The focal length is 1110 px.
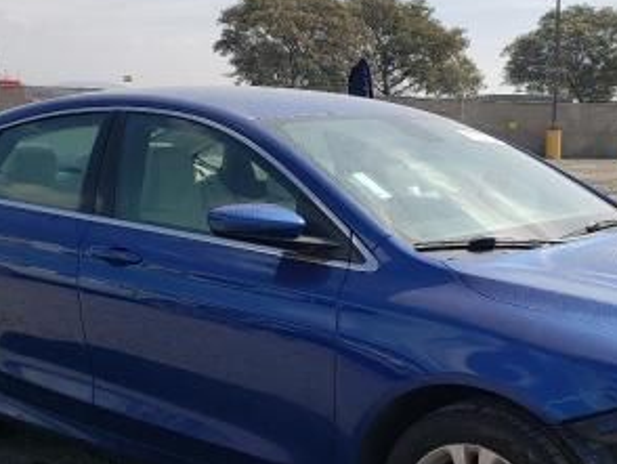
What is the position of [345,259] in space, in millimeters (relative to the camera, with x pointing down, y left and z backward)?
(90, -122, -3658)

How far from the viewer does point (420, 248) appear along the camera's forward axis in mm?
3634

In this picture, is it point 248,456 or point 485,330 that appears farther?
point 248,456

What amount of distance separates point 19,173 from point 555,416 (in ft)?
9.37

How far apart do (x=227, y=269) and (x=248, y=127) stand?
569 mm

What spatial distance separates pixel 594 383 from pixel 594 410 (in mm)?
77

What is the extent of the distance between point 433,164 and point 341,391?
1.14 m

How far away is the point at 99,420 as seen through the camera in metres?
4.41

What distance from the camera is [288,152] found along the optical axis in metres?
3.99

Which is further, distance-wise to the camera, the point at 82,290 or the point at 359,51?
the point at 359,51

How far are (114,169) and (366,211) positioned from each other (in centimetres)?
125

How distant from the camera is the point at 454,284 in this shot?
3.44 m

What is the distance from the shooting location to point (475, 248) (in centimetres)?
369

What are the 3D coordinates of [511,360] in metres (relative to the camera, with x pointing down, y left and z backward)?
(0.37, -0.59, -3.18)

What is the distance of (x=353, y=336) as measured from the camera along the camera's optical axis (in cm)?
352

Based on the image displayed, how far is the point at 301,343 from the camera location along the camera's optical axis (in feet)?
12.0

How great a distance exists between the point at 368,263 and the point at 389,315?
0.22 meters

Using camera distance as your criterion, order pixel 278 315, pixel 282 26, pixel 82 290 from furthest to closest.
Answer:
pixel 282 26 → pixel 82 290 → pixel 278 315

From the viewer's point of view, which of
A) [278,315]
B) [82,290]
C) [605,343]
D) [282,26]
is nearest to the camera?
[605,343]

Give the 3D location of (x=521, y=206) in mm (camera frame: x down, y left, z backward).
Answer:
(-98, -824, -4259)

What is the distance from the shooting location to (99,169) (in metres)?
4.58

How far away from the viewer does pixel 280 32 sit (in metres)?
76.4
